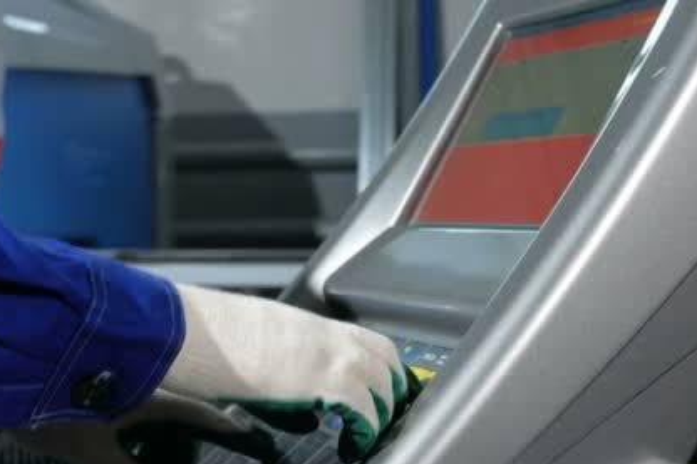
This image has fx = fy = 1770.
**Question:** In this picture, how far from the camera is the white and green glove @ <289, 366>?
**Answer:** It's 126.1 centimetres away.

